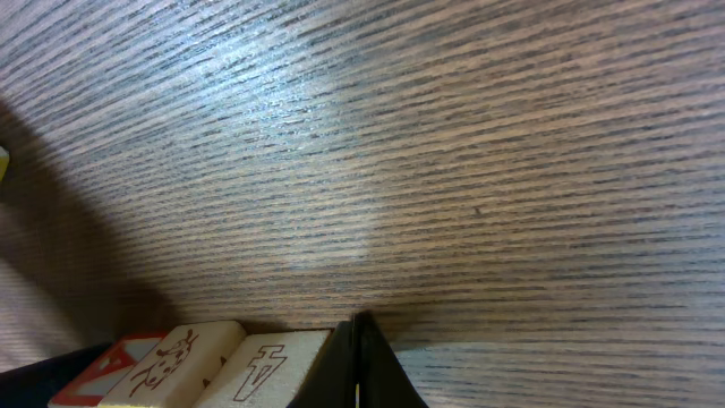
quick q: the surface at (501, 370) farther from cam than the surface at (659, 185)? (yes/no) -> yes
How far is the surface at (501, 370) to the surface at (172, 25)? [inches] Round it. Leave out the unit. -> 4
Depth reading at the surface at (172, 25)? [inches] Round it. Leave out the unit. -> 3
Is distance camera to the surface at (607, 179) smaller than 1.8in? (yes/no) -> no
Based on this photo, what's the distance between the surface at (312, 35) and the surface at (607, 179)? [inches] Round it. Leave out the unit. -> 2
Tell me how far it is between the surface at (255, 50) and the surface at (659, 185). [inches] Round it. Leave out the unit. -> 3
